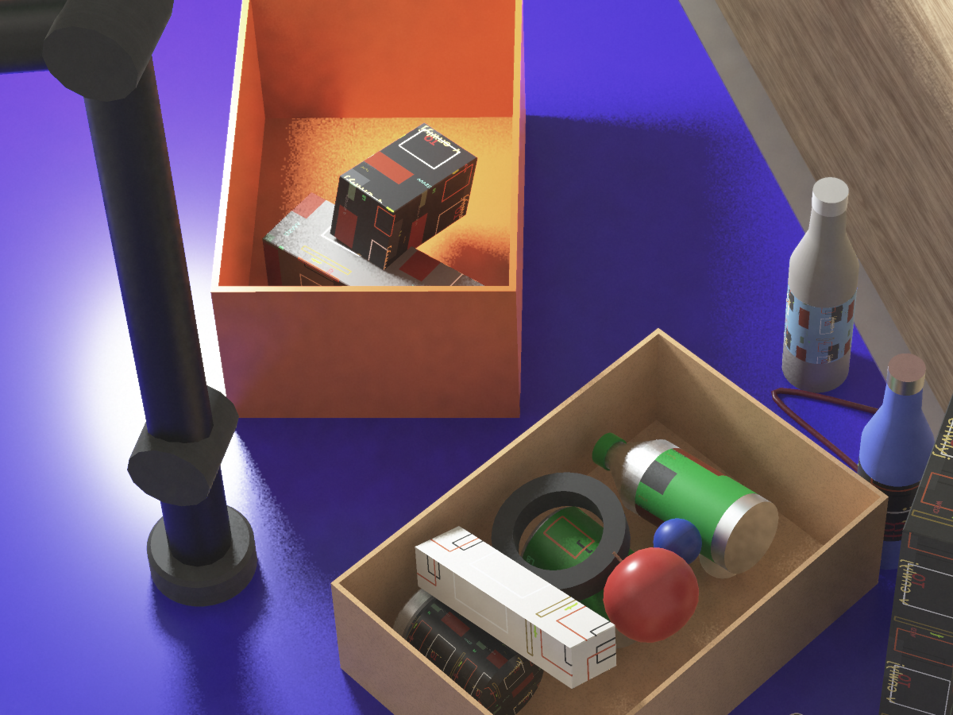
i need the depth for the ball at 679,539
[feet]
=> Approximately 8 feet
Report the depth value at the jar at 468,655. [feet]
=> Approximately 8 feet
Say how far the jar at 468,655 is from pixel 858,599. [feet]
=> Approximately 1 foot
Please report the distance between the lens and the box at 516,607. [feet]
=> Approximately 8 feet
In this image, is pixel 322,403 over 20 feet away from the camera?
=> Nope
